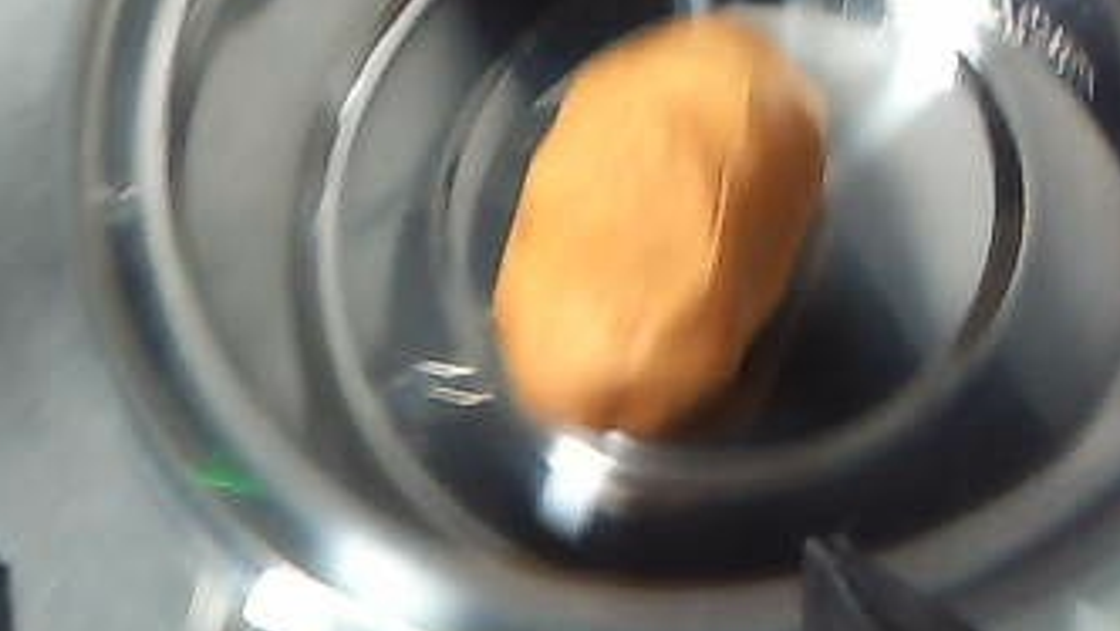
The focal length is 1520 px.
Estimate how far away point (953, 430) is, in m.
0.322
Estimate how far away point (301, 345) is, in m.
0.357
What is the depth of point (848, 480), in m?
0.326
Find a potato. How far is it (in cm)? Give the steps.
Pixel: (669, 200)
Endpoints: (582, 423), (738, 21)
Size in the image = sqrt((738 - 582)^2 + (423 - 21)^2) = 431 px
True size ≈ 8.9 cm
Distance = focal length * true size / size in the image = 1520 * 8.9 / 431 = 31.4 cm
